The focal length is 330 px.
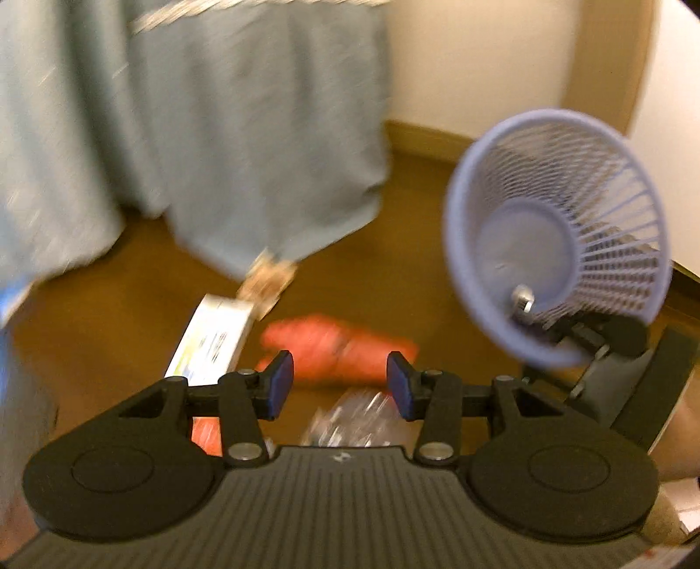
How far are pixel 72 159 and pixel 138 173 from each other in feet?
0.409

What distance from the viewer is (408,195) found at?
0.613m

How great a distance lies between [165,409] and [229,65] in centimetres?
34.4

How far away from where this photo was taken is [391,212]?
0.572m

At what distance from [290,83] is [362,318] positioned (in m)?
0.305

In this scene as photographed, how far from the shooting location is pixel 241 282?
0.451m

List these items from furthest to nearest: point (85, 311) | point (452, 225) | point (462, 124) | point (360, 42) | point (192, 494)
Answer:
point (462, 124) > point (85, 311) > point (360, 42) > point (452, 225) > point (192, 494)

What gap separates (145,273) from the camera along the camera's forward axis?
45.9 cm

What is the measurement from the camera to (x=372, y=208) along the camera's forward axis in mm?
548

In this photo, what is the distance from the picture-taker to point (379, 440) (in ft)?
0.900

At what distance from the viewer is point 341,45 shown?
0.328 m

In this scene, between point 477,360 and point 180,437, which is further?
point 477,360

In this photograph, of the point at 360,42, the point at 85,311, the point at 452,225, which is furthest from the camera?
the point at 85,311

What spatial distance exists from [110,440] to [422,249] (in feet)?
1.617

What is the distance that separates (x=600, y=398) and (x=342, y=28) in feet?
1.503

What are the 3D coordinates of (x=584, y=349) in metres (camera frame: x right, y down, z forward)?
(0.203, 0.059, 0.217)

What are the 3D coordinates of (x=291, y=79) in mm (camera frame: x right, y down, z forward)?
(-61, -238, 338)

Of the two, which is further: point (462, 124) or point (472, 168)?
point (462, 124)

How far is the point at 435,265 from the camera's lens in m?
0.481

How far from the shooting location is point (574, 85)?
44.0cm

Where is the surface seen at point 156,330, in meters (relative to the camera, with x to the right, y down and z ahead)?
(-0.251, 0.069, 0.388)

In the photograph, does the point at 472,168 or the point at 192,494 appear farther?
the point at 472,168

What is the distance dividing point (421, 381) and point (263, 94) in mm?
357
